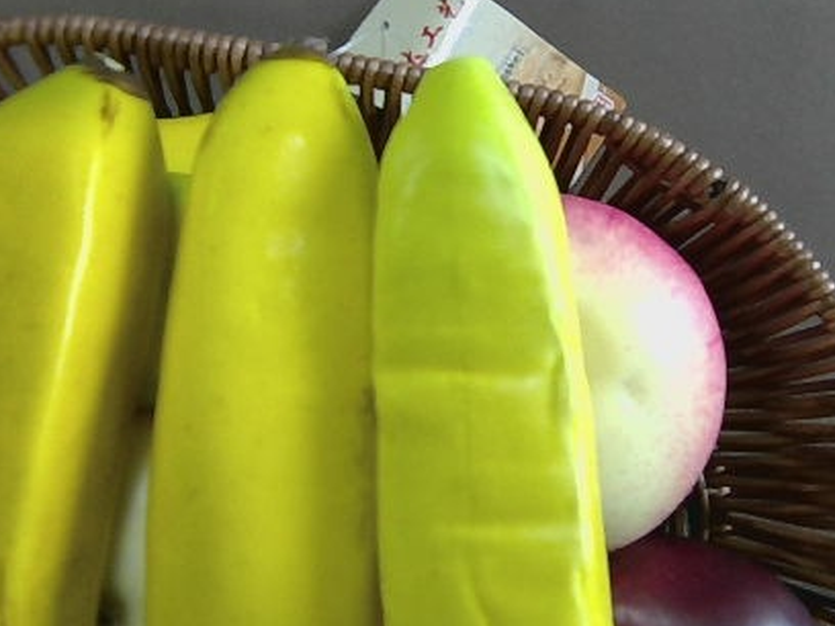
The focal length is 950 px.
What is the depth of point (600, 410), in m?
0.178
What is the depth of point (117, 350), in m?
0.162
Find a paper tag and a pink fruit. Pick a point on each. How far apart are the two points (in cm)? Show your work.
Paper tag: pixel (432, 19), depth ≈ 25.7 cm
Pink fruit: pixel (651, 332), depth ≈ 18.2 cm
Difference across the image ≈ 9.3 cm
Depth difference = 25.7 − 18.2 = 7.5 cm
Total distance = √(difference across the image² + depth difference²) = √(9.3² + 7.5²) = 11.9 cm
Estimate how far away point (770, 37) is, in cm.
26.3
